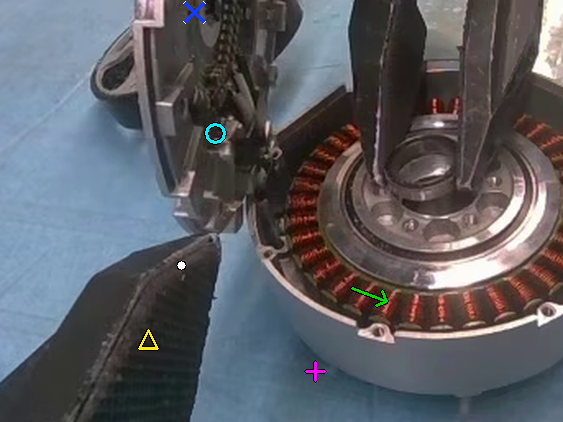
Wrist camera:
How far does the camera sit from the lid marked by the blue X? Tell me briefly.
12.2 cm.
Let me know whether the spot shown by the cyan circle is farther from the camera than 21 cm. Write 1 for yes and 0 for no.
0
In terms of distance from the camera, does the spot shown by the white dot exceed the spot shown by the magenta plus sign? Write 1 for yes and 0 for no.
0
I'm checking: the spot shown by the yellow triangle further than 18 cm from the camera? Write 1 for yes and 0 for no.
0
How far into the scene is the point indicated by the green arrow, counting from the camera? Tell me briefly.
Estimated at 14.0 cm.
